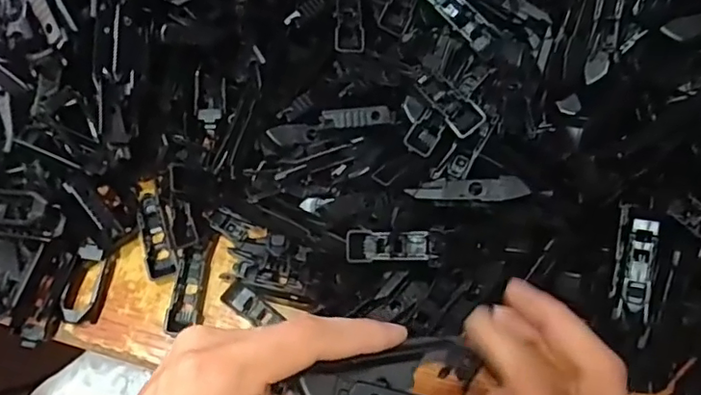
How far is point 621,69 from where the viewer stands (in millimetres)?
347

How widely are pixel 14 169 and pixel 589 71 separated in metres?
0.35

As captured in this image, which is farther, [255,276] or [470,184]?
[255,276]

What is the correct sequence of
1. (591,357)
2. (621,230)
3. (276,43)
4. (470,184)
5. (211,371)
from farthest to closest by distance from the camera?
(276,43) → (621,230) → (470,184) → (591,357) → (211,371)

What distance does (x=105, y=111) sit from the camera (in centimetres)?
34.8

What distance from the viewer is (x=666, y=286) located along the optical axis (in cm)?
32.8

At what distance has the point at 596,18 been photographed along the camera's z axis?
32.1cm

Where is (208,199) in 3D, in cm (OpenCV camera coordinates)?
(-9.1, 0.2, 36.7)

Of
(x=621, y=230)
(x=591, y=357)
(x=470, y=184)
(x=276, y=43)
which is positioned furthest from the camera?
(x=276, y=43)

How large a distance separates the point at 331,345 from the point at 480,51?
0.745ft

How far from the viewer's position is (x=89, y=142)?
0.36 m

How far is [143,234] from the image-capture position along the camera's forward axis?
0.37m

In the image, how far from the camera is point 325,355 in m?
0.20

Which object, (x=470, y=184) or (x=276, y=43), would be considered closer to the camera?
(x=470, y=184)

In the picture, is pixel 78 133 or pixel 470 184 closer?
pixel 470 184

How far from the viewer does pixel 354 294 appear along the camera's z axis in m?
0.35

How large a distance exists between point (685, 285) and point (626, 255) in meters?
0.04

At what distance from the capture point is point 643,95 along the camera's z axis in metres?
0.34

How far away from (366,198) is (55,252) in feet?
0.64

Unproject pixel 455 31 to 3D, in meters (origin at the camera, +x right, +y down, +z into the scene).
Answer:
(0.066, -0.104, 0.360)

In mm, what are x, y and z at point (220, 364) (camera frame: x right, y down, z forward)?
(-43, 55, 188)

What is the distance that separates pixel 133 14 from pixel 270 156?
11.8 cm

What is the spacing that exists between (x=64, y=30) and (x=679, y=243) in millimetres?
380
